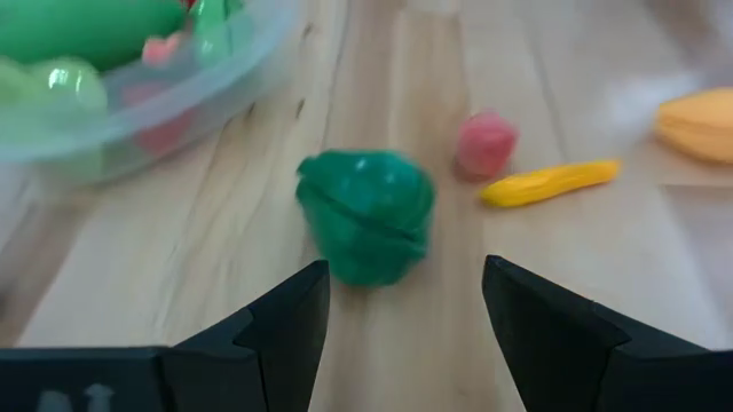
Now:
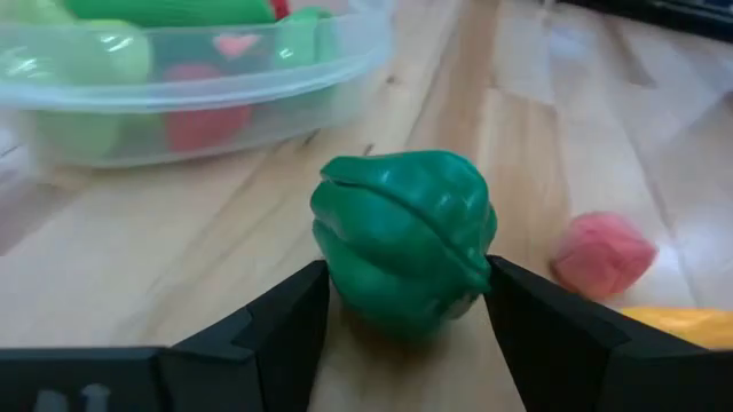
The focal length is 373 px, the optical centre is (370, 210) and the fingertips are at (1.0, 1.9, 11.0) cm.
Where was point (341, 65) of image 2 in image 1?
[257, 48]
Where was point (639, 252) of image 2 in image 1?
[505, 138]
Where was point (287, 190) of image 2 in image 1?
[245, 159]
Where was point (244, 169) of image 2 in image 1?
[207, 152]
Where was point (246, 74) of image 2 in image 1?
[184, 82]
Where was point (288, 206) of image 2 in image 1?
[248, 172]
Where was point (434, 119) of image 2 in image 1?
[352, 58]
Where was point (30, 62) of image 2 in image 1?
[22, 127]
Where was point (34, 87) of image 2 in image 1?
[33, 145]
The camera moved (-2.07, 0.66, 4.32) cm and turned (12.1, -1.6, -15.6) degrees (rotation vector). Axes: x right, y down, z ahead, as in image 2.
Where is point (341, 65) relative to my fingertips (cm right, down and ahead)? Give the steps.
Same point in image 1: (257, 48)
Lens distortion: small
With the camera's turn undone = (257, 48) rotated by (-12.1, 1.6, 15.6) degrees = (309, 114)
Parallax in y = 114 - 65 = 49 px
Pixels from centre = 114 - 210 = -96 px
Depth = (focal length · move down - pixels from centre · move ahead) / parallax = (373 · 0.66 - (-96) · 4.32) / 49 = (246.18 - (-414.72)) / 49 = 660.9 / 49 = 13.5 cm
Right of the camera = (x - centre x) · depth / focal length = (341 - 370) · 13.5 / 373 = -1.0 cm
Down from the camera = (y - centre y) · depth / focal length = (65 - 210) · 13.5 / 373 = -5.2 cm
From the fingertips = (right, down, depth) - fingertips = (-1.0, -5.2, 13.5) - (1.0, 1.9, 11.0) = (-2.0, -7.1, 2.5) cm
Is that point where the fingertips would close? no
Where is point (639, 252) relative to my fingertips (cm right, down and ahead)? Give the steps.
Same point in image 1: (505, 138)
Lens distortion: small
With the camera's turn undone = (505, 138) rotated by (-12.1, 1.6, 15.6) degrees = (520, 257)
Parallax in x = 520 - 639 = -119 px
Pixels from centre = 520 - 370 = 150 px
Depth = (focal length · move right - pixels from centre · move ahead) / parallax = (373 · (-2.07) - 150 · 4.32) / (-119) = (-772.11 - 648) / (-119) = -1420.11 / (-119) = 11.9 cm
Right of the camera = (x - centre x) · depth / focal length = (639 - 370) · 11.9 / 373 = 8.6 cm
Down from the camera = (y - centre y) · depth / focal length = (252 - 210) · 11.9 / 373 = 1.3 cm
From the fingertips = (right, down, depth) - fingertips = (8.6, 1.3, 11.9) - (1.0, 1.9, 11.0) = (7.6, -0.6, 0.9) cm
Is that point where the fingertips would close? no
